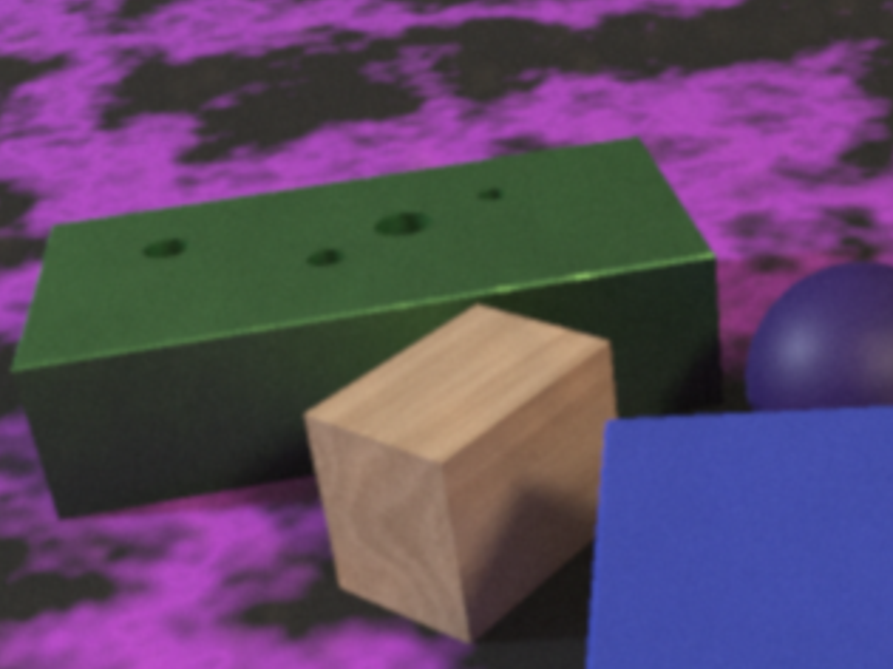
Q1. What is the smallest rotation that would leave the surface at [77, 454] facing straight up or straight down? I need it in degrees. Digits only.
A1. 90

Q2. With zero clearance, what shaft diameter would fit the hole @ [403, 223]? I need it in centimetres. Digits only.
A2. 1.2

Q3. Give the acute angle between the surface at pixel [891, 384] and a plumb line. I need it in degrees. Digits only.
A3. 25

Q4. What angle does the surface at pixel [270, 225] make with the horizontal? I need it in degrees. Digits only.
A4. 0

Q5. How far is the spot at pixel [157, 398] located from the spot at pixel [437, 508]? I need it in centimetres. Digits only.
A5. 7.3

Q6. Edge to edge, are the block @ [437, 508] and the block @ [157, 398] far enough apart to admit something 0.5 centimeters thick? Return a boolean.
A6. True

